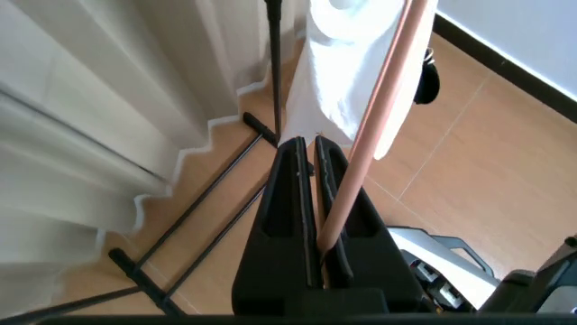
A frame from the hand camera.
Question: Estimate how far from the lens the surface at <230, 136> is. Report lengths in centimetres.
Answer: 131.1 centimetres from the camera.

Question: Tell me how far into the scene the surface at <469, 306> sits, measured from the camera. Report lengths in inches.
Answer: Approximately 34.2 inches.

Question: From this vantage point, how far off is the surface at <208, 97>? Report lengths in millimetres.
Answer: Roughly 1128 millimetres.

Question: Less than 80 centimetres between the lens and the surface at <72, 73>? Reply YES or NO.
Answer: YES

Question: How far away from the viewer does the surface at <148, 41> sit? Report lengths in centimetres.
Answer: Depth: 74.7 centimetres.

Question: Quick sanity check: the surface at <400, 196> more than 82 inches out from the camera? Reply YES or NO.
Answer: NO

